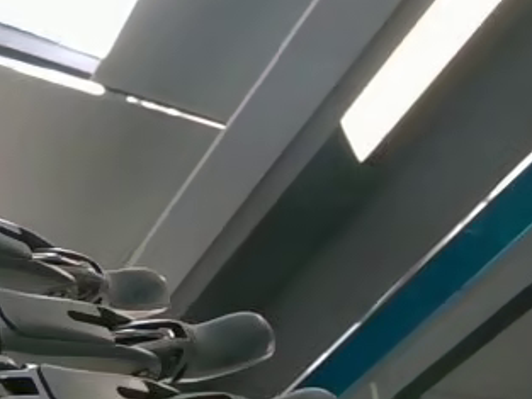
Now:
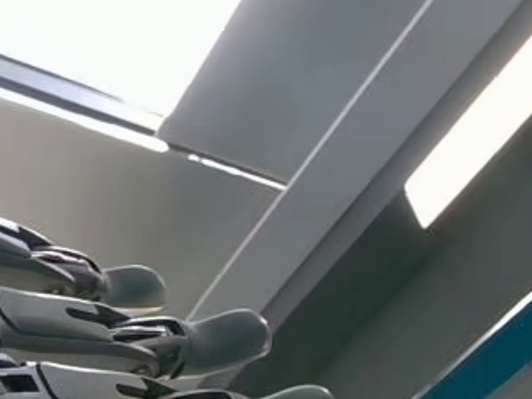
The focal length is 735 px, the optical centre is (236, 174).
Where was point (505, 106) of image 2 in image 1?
[437, 38]
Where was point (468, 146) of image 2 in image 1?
[401, 80]
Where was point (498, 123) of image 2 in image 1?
[430, 55]
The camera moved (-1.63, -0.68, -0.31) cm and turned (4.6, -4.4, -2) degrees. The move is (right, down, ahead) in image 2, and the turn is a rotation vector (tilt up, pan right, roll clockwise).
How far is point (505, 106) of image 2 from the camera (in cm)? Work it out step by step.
In image 1: (437, 38)
Lens distortion: small
With the camera's turn undone = (437, 38) rotated by (-4.6, 4.4, 2) degrees = (500, 104)
Shift in x = 500 - 505 = -5 px, too small to triangulate
Depth: about 202.9 cm
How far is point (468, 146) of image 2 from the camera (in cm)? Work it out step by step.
In image 1: (401, 80)
Lens distortion: small
With the camera's turn undone = (401, 80) rotated by (-4.6, 4.4, 2) degrees = (462, 145)
Shift in x = 462 - 468 = -6 px, too small to triangulate
Depth: about 210.3 cm
